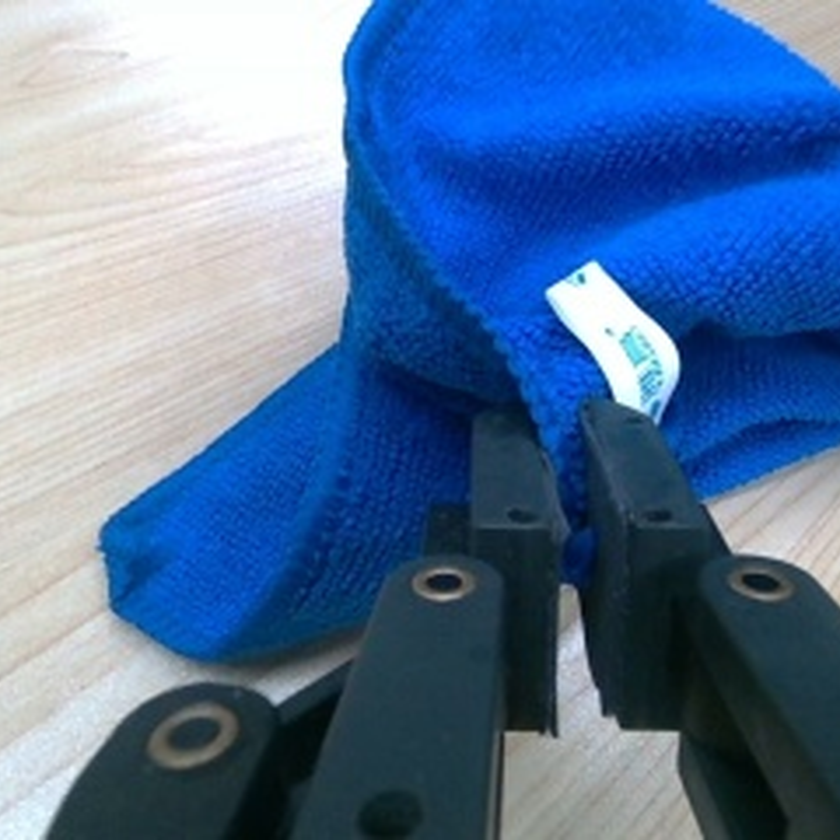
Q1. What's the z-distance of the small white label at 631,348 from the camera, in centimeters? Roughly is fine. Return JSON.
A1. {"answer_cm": 11}

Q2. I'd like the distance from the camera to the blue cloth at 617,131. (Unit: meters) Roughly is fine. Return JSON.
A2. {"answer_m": 0.12}

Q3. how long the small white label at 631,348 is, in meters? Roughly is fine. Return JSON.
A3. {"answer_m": 0.02}

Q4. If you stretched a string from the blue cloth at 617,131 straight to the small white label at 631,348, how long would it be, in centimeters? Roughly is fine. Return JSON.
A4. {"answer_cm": 4}

